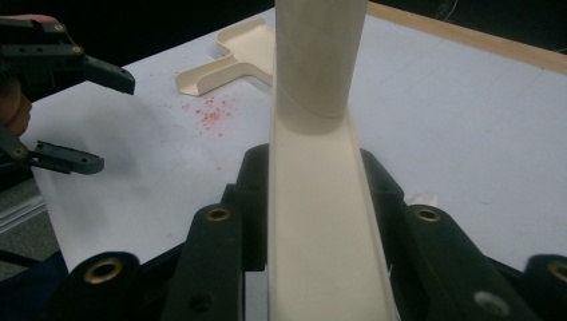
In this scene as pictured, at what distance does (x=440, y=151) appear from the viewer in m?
0.260

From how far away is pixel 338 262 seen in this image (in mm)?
68

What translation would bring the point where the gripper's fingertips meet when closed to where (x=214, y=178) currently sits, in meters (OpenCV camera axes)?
(-0.068, 0.009, 0.140)

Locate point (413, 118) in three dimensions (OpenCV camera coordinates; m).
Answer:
(0.132, -0.042, 0.293)

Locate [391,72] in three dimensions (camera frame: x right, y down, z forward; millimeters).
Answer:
(131, -106, 352)

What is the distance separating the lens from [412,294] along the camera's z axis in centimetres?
6.4

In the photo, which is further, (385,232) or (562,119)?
(562,119)

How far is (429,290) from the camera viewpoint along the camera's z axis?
5.5 cm

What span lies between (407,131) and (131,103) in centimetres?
30.4

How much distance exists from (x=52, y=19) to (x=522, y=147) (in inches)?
16.25

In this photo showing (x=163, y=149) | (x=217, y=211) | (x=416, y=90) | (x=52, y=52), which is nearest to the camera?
(x=217, y=211)

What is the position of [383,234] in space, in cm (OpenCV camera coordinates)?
(2.7, 2.0, 7.8)

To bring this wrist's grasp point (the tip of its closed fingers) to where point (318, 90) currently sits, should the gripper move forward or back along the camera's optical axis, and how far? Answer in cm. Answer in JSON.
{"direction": "back", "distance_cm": 2.3}

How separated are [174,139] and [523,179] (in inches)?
12.26

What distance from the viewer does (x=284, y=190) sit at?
0.081 m

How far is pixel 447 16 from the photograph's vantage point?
1624 millimetres

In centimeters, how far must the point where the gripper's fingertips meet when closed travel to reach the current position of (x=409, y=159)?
17.6

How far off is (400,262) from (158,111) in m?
0.314

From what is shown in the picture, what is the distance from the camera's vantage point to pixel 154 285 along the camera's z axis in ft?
0.214

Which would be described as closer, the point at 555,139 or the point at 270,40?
the point at 555,139

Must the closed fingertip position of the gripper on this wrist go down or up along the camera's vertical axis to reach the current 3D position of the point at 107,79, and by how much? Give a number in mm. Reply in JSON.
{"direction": "up", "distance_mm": 75}

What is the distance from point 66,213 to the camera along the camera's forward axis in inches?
9.36

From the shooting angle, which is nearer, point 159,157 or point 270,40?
point 159,157

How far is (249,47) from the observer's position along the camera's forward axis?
41.3cm

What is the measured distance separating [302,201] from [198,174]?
196mm

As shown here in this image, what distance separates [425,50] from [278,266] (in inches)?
16.00

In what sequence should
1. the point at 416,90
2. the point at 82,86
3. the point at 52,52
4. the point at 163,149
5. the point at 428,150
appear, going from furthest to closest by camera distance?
the point at 82,86
the point at 416,90
the point at 163,149
the point at 428,150
the point at 52,52
